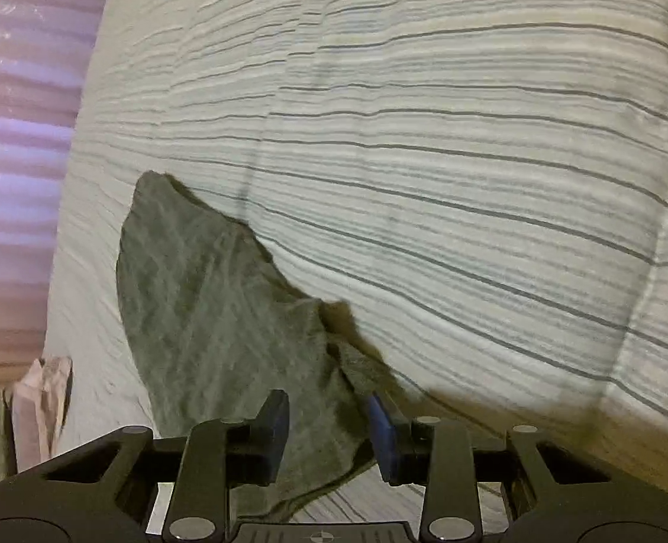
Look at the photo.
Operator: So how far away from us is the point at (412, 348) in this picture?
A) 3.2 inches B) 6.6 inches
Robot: B
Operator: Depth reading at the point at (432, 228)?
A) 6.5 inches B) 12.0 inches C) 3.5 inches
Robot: A
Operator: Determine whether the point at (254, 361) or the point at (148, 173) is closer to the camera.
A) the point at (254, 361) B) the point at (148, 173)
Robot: A
